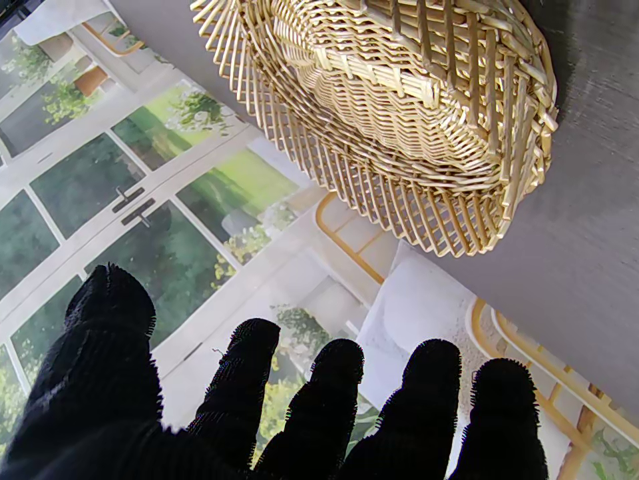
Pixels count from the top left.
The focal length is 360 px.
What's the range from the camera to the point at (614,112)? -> Looks like 0.202 m.
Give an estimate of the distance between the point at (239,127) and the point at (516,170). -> About 0.630 m apart.
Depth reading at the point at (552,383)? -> Depth: 0.499 m.
